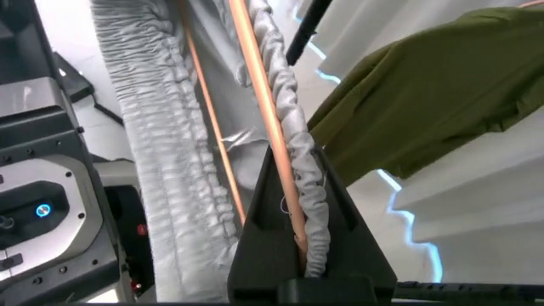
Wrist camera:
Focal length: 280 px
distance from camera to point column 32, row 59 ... 40.4 cm
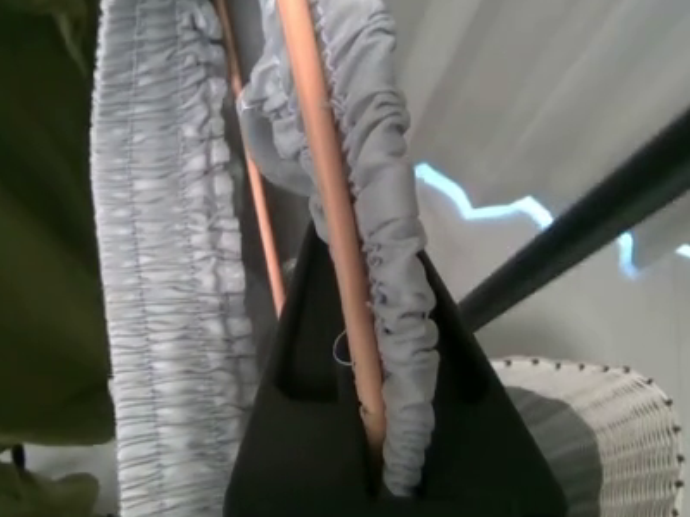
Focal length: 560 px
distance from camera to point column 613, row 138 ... 105.7 cm
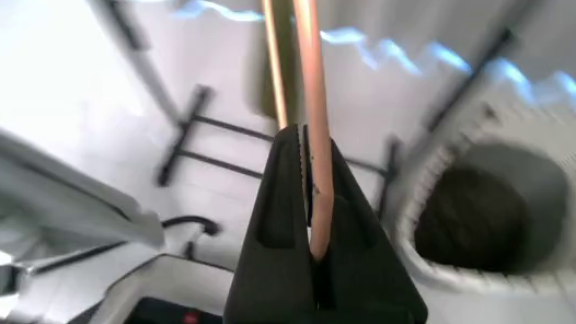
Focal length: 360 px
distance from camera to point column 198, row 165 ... 122.9 cm
